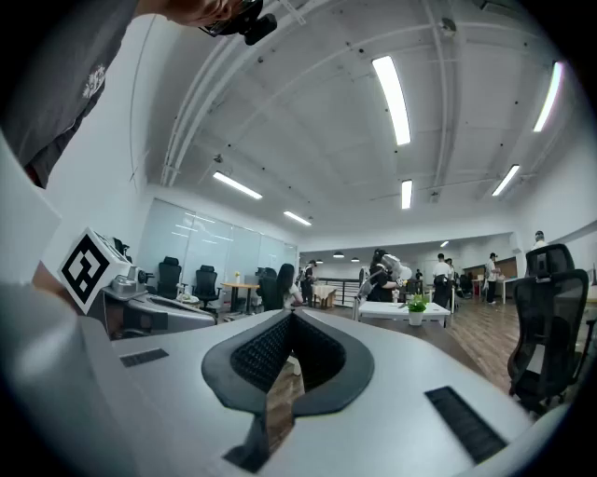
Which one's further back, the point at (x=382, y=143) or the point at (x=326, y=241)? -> the point at (x=326, y=241)
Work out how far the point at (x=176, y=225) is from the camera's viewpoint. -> around 2.59m
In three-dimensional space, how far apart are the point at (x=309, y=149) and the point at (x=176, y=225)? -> around 3.37m
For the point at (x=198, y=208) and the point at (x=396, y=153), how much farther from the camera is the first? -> around 0.64m
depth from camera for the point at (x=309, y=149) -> around 2.70m
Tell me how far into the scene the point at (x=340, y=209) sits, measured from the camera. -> around 5.04m
